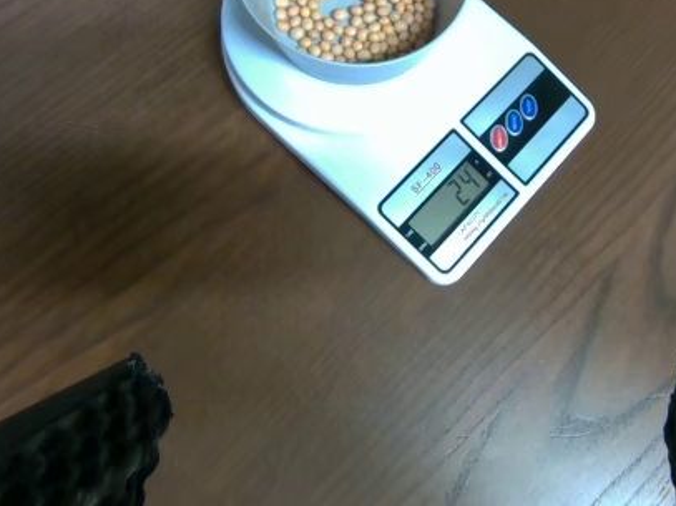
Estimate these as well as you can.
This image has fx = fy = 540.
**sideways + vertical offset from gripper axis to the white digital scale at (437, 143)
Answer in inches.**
Right 0.4 inches, down 1.3 inches.

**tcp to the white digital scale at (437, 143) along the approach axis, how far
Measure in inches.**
9.1 inches.

